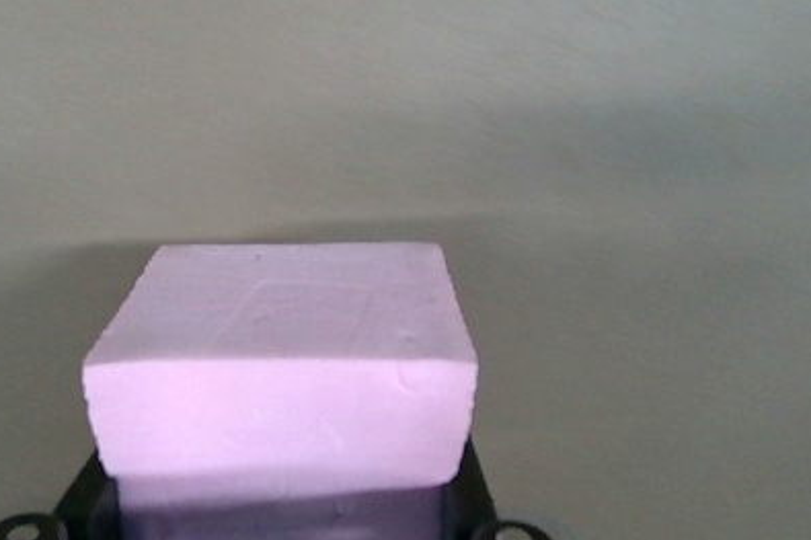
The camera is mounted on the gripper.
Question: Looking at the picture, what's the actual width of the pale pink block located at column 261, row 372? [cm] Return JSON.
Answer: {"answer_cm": 6.3}

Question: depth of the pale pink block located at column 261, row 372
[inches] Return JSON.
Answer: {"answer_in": 5.0}

